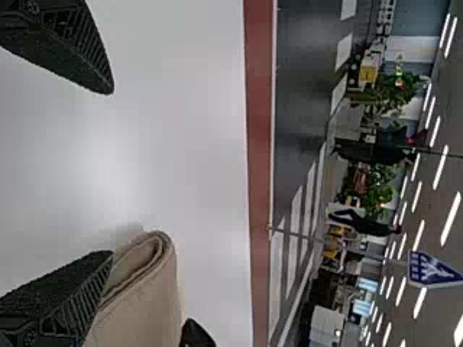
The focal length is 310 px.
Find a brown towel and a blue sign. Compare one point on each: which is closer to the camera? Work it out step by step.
Brown towel: at (138, 320), depth ≈ 34.2 cm
Blue sign: at (431, 273), depth ≈ 294.6 cm
Comparison: 34.2 < 294.6
Closer to the camera: brown towel
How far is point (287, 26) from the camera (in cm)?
311.7
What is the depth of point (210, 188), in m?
0.496
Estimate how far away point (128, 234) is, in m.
0.341
